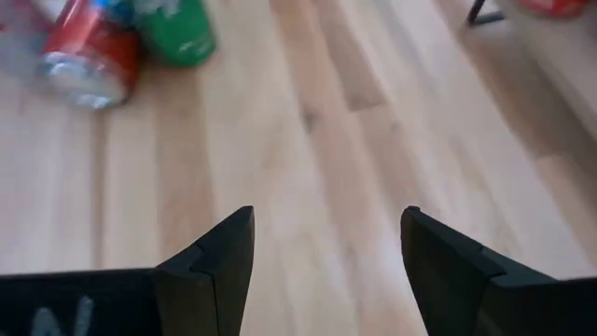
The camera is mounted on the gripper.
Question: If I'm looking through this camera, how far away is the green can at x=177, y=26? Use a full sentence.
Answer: Along the camera's viewing axis, the green can at x=177, y=26 is 10.0 in out.

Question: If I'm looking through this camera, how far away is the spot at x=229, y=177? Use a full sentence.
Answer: Along the camera's viewing axis, the spot at x=229, y=177 is 10.0 in out.

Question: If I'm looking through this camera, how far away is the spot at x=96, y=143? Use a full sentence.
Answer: Along the camera's viewing axis, the spot at x=96, y=143 is 10.9 in out.

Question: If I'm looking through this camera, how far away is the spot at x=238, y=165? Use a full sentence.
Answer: Along the camera's viewing axis, the spot at x=238, y=165 is 10.2 in out.

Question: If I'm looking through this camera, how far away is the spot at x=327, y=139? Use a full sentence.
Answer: Along the camera's viewing axis, the spot at x=327, y=139 is 10.4 in out.

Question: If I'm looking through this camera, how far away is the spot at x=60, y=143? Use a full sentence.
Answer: Along the camera's viewing axis, the spot at x=60, y=143 is 11.0 in out.

